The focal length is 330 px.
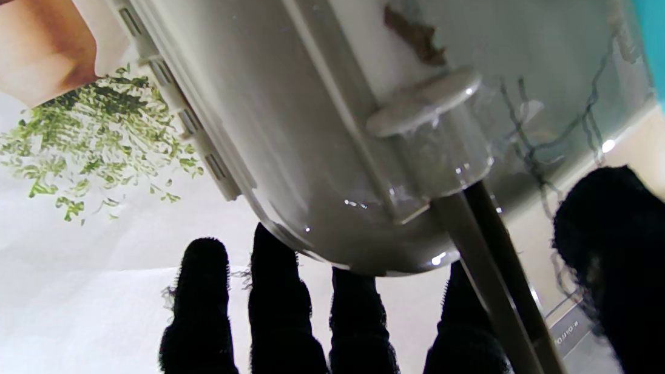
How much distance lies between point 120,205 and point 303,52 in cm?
27.7

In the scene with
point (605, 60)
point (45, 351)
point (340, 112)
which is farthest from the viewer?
point (45, 351)

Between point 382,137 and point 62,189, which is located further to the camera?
point 62,189

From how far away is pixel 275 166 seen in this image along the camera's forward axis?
0.235 feet

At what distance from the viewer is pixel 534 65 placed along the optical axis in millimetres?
83

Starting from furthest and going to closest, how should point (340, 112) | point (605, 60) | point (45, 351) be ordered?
point (45, 351) → point (605, 60) → point (340, 112)

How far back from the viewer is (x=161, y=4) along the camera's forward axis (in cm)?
6.7

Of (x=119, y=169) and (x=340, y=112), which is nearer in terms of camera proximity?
(x=340, y=112)

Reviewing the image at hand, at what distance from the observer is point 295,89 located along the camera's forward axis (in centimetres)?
6.5

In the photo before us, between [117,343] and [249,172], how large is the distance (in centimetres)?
28.8

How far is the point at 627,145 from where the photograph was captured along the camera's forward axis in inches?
16.88

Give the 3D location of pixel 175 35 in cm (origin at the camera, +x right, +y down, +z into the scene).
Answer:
(-3.2, -3.1, 6.8)

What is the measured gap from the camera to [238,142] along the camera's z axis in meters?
0.07

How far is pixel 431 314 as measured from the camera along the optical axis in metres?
0.35

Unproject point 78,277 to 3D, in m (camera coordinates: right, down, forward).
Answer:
(-0.208, 0.074, 0.265)

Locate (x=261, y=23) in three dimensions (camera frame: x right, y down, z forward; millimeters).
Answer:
(-13, -30, 62)

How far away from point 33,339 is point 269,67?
1.071 ft

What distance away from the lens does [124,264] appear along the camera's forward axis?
277 millimetres

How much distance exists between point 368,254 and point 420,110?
0.111 ft

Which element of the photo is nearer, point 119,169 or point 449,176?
point 449,176

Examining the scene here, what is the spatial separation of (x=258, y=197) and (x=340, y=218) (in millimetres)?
21

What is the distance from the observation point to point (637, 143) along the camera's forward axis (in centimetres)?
43.6
